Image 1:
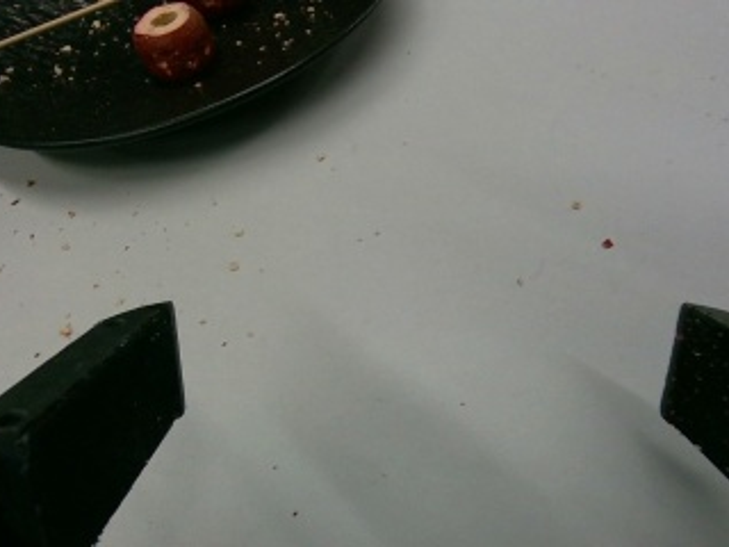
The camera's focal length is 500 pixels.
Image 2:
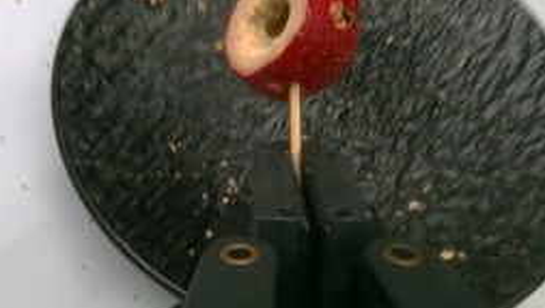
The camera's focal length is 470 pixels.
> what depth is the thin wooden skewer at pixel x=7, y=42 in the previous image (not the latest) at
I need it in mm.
roughly 232 millimeters
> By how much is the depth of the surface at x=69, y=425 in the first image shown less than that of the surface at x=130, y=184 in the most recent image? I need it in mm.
93 millimeters
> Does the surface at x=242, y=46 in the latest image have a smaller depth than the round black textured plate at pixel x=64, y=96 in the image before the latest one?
yes
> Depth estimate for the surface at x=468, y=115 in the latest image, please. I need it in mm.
roughly 198 millimeters
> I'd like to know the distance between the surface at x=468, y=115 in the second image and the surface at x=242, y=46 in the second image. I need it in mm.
roughly 126 millimeters
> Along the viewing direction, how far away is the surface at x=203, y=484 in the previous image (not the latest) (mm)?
roughly 116 millimeters
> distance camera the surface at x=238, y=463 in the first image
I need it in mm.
roughly 117 millimeters
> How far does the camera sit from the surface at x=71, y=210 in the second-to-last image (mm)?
roughly 182 millimeters
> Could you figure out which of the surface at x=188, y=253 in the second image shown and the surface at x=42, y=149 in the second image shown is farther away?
the surface at x=42, y=149 in the second image shown
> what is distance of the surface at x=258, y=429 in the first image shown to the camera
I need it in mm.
roughly 121 millimeters
